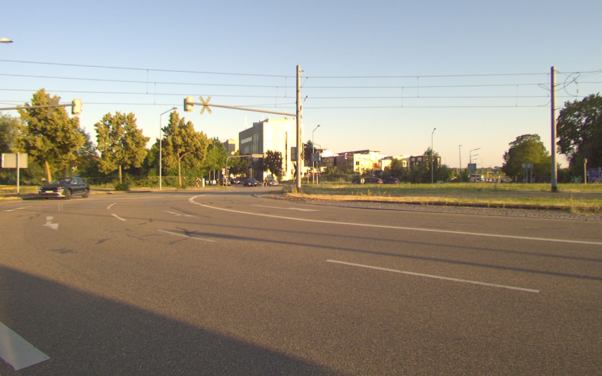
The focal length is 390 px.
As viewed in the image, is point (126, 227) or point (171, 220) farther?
point (171, 220)

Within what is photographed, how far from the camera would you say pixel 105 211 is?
17085 mm

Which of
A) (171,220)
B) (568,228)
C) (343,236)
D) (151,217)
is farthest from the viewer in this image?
(151,217)

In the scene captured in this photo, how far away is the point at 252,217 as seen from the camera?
542 inches

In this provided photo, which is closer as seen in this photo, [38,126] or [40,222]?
[40,222]

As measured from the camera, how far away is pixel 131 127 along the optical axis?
44.5m

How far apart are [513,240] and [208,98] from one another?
21087 millimetres

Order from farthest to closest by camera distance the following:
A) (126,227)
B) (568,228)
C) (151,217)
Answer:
(151,217), (126,227), (568,228)

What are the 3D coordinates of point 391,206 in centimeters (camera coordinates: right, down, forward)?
(376, 74, 1654)

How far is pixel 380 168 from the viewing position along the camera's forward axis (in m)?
78.3

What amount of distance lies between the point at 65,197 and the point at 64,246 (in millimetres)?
22332

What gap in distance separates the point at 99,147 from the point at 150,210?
30.2 meters

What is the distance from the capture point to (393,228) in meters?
10.6

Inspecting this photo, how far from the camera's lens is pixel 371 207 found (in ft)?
54.1

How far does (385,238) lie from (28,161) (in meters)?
36.3

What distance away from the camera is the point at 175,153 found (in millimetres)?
53451

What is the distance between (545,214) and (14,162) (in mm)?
34439

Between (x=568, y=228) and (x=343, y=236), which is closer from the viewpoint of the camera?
(x=343, y=236)

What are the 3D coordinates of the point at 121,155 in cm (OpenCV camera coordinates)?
(-2018, -356, 4315)

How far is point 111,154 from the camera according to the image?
4330cm

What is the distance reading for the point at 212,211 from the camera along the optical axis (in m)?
16.2

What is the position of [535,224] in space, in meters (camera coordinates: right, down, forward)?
(6.49, 0.97, 11.15)

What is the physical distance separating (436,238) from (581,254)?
2596mm
